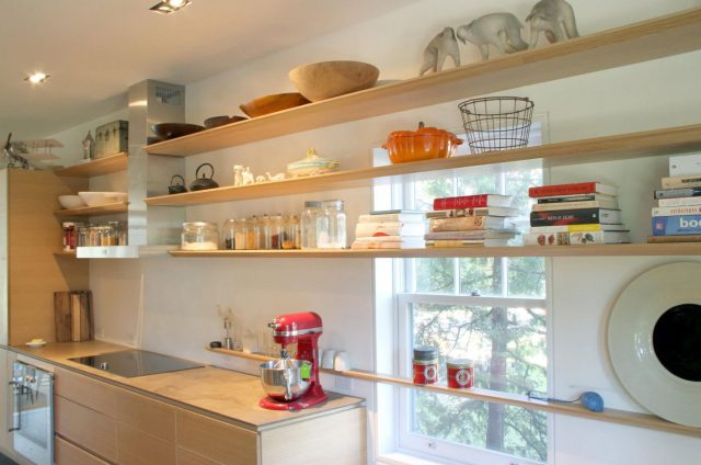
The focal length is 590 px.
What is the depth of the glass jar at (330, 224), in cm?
270.7
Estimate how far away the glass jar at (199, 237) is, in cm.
340.8
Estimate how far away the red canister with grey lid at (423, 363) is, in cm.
236.7
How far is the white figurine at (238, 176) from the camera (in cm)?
307.2
